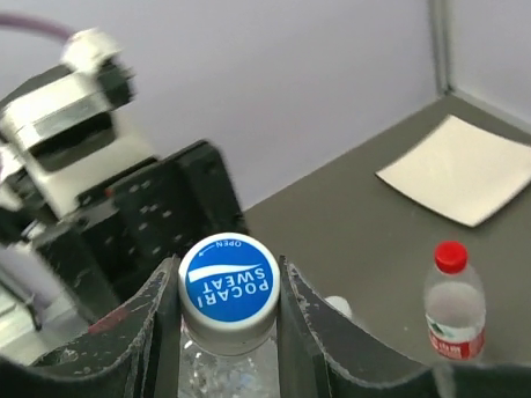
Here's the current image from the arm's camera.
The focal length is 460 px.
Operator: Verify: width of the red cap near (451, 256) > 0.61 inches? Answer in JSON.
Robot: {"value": true}
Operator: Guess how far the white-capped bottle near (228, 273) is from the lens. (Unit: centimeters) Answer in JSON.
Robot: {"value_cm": 12.6}
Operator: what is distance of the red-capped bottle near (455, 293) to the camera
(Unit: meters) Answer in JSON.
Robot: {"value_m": 0.477}
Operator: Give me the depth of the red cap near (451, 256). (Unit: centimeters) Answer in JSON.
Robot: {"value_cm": 45.5}
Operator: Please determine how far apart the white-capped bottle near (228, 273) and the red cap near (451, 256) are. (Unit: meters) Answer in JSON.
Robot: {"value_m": 0.393}
